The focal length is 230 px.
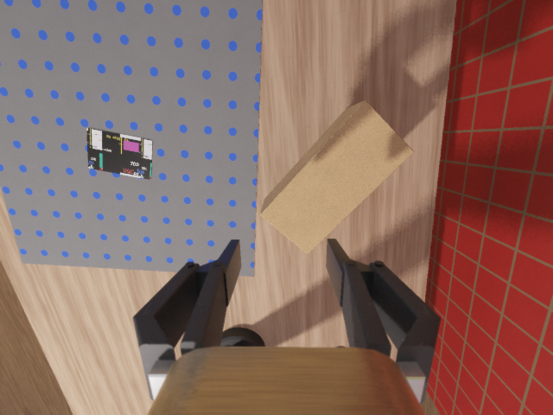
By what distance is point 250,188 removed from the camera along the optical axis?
32.3cm

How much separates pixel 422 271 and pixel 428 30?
32.0cm

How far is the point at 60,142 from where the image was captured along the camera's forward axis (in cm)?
30.9

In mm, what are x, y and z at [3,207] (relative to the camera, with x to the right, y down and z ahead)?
(-399, -1, 338)

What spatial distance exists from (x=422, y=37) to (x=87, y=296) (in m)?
0.60

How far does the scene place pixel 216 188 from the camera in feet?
1.06

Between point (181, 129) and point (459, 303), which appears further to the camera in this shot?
point (459, 303)

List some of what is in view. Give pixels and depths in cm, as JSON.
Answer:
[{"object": "box", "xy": [334, 176], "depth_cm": 24.5}, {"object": "card", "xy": [119, 153], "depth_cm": 31.1}]

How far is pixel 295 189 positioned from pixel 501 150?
0.29 m

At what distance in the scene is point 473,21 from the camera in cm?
33.6

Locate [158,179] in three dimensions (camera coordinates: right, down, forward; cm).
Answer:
(-16.4, -3.9, 32.1)

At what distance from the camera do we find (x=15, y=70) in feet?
0.94

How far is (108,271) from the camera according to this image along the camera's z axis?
0.37m

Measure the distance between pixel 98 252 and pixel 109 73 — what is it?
0.25 meters

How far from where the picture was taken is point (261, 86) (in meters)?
0.29

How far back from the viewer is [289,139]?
0.30 meters

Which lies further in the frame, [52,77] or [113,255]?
[113,255]

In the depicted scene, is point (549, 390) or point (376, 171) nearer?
point (376, 171)
